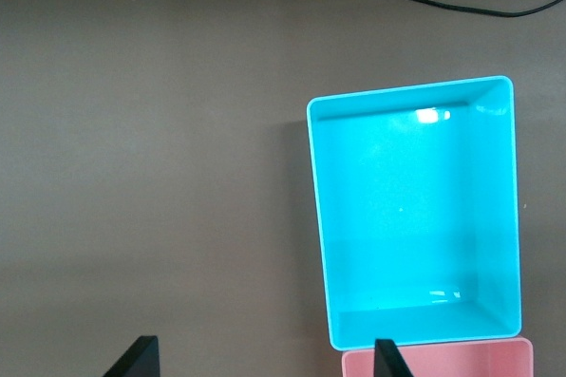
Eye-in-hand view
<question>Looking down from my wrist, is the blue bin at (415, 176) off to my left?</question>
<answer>No.</answer>
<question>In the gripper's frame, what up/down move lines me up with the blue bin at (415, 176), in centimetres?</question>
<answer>Go 7.0 centimetres up.</answer>
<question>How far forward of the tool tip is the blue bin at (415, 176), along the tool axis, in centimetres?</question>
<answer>38.8 centimetres ahead.</answer>
